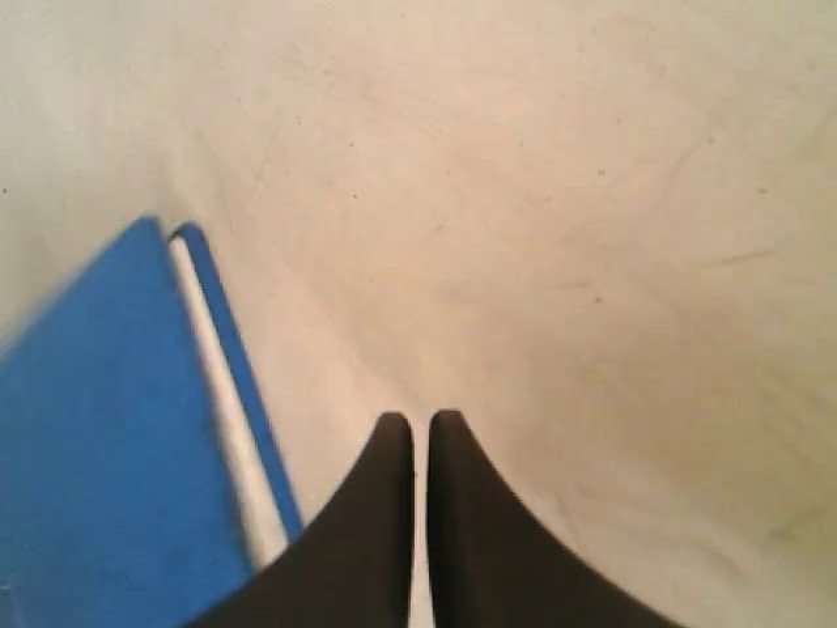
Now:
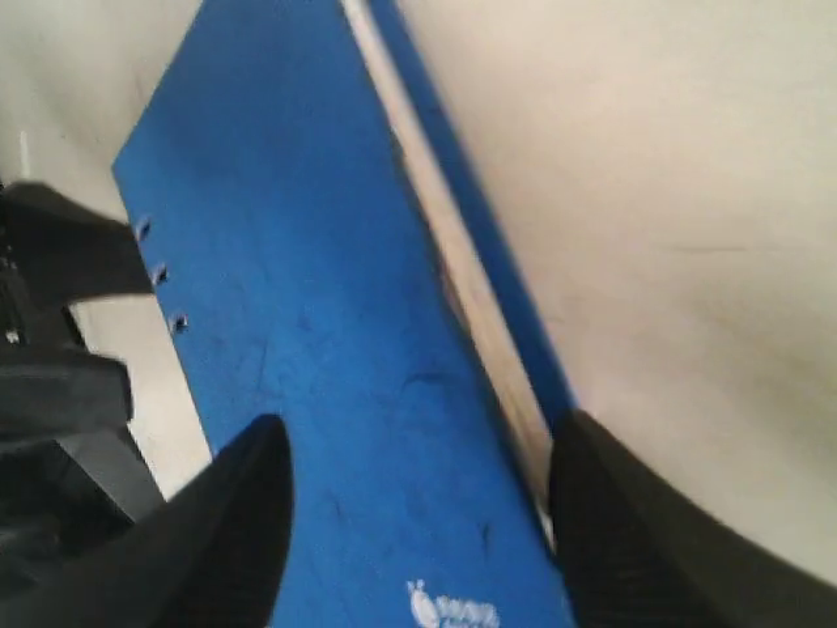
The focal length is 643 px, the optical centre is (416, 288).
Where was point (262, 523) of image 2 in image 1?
on the gripper
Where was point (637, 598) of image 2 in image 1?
on the gripper
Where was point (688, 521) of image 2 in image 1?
on the gripper
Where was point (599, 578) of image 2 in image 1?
on the gripper
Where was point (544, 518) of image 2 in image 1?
on the gripper
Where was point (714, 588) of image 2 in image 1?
on the gripper
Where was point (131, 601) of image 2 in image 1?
on the gripper
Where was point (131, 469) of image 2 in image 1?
out of view
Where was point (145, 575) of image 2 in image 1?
on the gripper
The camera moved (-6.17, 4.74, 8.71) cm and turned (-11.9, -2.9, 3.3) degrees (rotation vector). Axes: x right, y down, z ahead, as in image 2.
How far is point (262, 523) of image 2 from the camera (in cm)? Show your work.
In image 1: it moves with the camera, so can't triangulate
Depth ≈ 8.5 cm
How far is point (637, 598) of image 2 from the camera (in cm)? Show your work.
In image 1: it moves with the camera, so can't triangulate
Depth ≈ 6.8 cm
